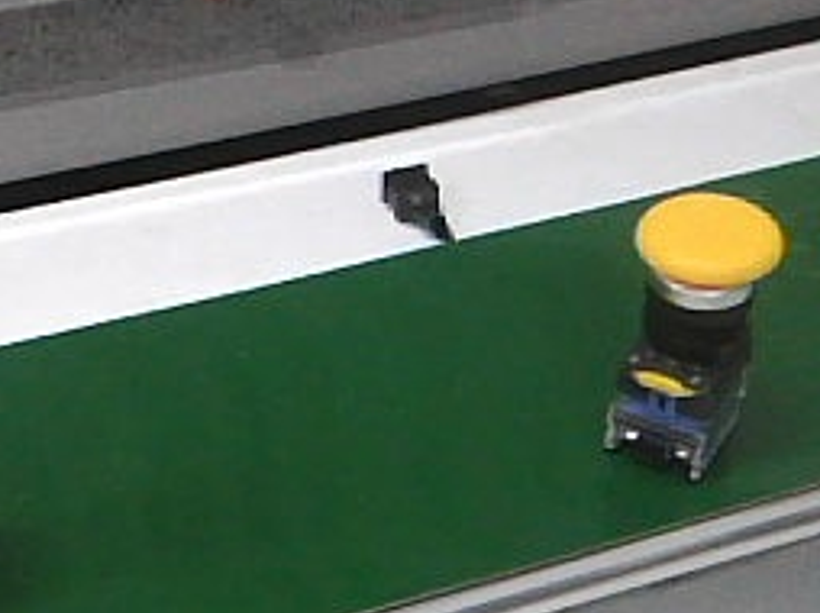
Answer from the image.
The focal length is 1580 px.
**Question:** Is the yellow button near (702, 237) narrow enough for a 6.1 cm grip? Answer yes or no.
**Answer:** yes

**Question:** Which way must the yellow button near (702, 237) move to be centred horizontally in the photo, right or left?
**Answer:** left

